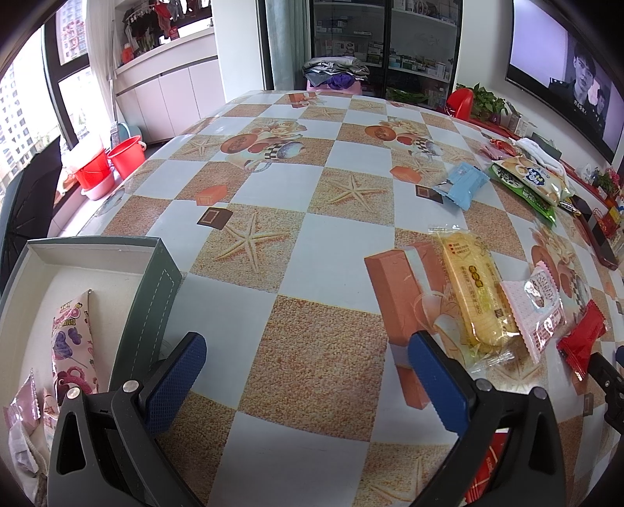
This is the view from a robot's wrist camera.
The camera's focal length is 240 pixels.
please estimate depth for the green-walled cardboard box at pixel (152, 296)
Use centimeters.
10.1 cm.
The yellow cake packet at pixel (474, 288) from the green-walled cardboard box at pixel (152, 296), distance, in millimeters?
171 mm.
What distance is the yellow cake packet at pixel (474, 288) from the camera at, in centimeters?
11.0 cm.
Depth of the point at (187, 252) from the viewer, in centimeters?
14.8 cm.
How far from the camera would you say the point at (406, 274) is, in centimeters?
13.3 cm.
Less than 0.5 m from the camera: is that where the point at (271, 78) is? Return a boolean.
False
